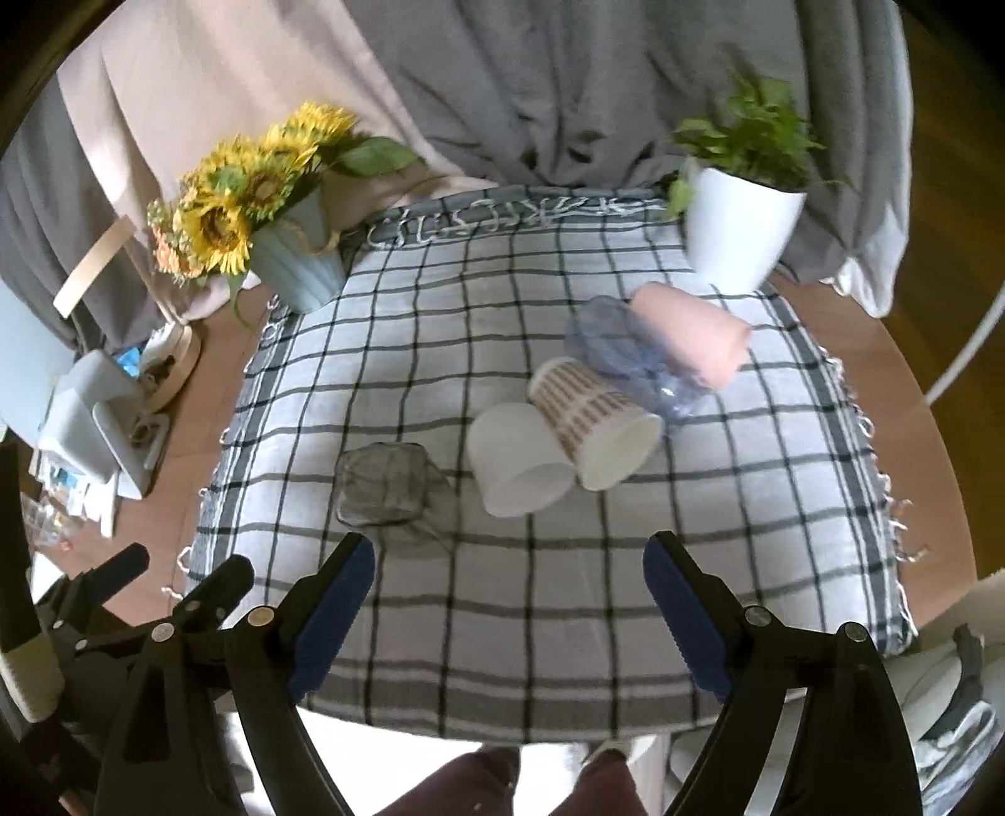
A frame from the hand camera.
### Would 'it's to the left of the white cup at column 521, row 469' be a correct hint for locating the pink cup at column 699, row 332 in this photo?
no

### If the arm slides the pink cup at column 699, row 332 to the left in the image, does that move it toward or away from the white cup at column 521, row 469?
toward

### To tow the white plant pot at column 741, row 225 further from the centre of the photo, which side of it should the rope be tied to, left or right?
right

